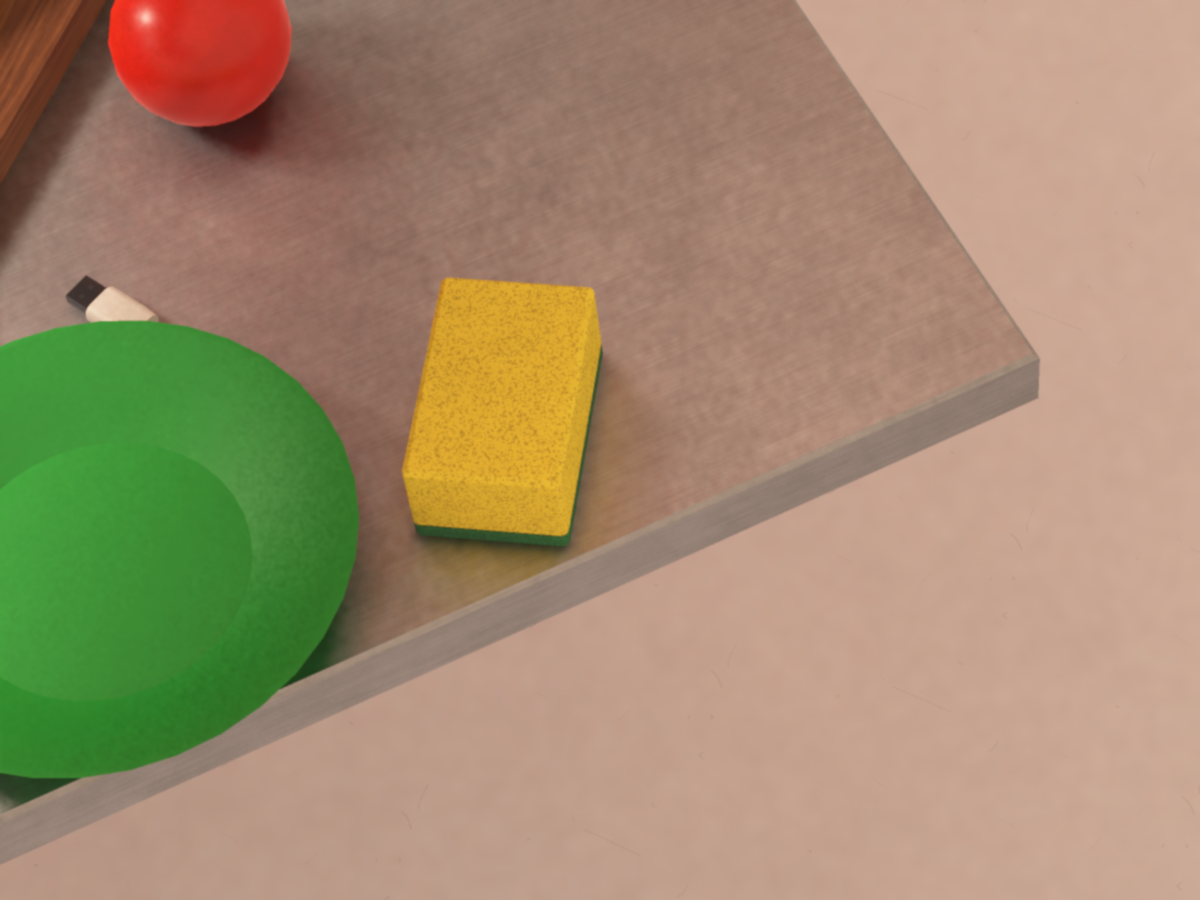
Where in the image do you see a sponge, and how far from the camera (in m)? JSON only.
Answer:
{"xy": [504, 411], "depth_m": 1.251}

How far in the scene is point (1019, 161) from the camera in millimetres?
2163

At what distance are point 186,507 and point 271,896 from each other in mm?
682

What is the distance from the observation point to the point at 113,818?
196.3cm

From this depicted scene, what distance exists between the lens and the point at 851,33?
2229 mm

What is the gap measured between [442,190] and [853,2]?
3.048 ft

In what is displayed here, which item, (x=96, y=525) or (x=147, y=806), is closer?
(x=96, y=525)

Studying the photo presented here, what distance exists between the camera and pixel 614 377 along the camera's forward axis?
130.5cm

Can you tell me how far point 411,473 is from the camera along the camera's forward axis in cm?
124.1

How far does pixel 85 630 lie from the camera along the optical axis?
125.8 cm

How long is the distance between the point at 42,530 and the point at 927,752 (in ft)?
2.54

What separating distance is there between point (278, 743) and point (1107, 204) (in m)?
0.60

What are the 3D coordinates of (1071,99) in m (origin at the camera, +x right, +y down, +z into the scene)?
(0.291, -0.216, 2.186)

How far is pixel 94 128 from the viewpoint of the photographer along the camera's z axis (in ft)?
4.56

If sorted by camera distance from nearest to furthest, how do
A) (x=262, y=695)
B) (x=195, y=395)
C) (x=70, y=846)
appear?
(x=262, y=695) → (x=195, y=395) → (x=70, y=846)

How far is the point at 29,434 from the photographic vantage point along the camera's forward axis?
4.272ft

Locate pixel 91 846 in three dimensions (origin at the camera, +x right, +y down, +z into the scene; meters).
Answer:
(-0.280, 0.219, 1.954)

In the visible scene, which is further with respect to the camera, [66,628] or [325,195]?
[325,195]
